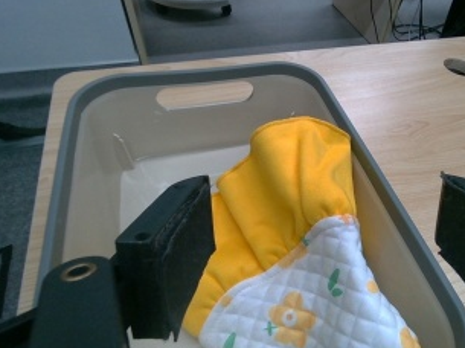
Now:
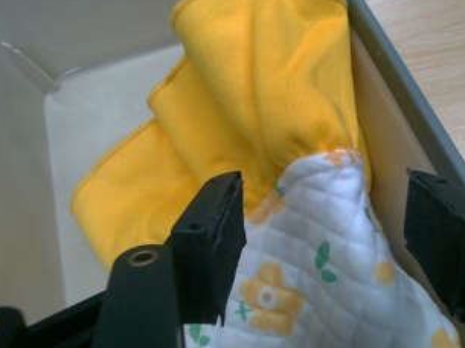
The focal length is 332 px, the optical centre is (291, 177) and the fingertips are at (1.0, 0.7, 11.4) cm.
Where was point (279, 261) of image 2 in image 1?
[300, 291]
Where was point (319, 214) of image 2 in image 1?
[333, 252]
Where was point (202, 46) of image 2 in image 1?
[269, 151]
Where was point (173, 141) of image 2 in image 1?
[229, 208]
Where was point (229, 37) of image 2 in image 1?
[286, 148]
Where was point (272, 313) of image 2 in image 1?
[291, 330]
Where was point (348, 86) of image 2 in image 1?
[350, 183]
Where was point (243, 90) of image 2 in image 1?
[292, 178]
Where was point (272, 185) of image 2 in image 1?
[300, 238]
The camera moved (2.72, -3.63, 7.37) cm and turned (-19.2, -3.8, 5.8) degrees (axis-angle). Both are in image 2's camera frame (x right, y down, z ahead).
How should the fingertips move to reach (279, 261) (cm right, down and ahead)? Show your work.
Match in image 1: (300, 291)
Lens distortion: small
With the camera's turn undone = (300, 291) rotated by (19.2, 3.8, -5.8) degrees = (327, 173)
Disparity in y = 173 - 261 = -88 px
Pixels from centre = 173 - 177 = -4 px
Depth = (focal length * move down - pixels from centre * move ahead) / disparity = (332 * (-3.63) - (-4) * 7.37) / (-88) = (-1205.16 - (-29.48)) / (-88) = -1175.68 / (-88) = 13.4 cm
Right of the camera = (x - centre x) * depth / focal length = (279 - 291) * 13.4 / 332 = -0.5 cm
Down from the camera = (y - centre y) * depth / focal length = (261 - 177) * 13.4 / 332 = 3.4 cm
Offset = (right, down, depth) - fingertips = (-0.5, 3.4, 13.4) - (1.0, 0.7, 11.4) = (-1.5, 2.7, 2.0) cm
Between the fingers? no
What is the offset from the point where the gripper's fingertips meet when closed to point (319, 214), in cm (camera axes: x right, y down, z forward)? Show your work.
Match in image 1: (333, 252)
Lens distortion: small
With the camera's turn undone = (333, 252) rotated by (19.2, 3.8, -5.8) degrees = (357, 134)
Disparity in y = 134 - 214 = -80 px
Pixels from centre = 134 - 177 = -43 px
Depth = (focal length * move down - pixels from centre * move ahead) / disparity = (332 * (-3.63) - (-43) * 7.37) / (-80) = (-1205.16 - (-316.91)) / (-80) = -888.25 / (-80) = 11.1 cm
Right of the camera = (x - centre x) * depth / focal length = (319 - 291) * 11.1 / 332 = 0.9 cm
Down from the camera = (y - centre y) * depth / focal length = (214 - 177) * 11.1 / 332 = 1.2 cm
Offset = (right, down, depth) - fingertips = (0.9, 1.2, 11.1) - (1.0, 0.7, 11.4) = (-0.1, 0.5, -0.3) cm
Between the fingers? yes
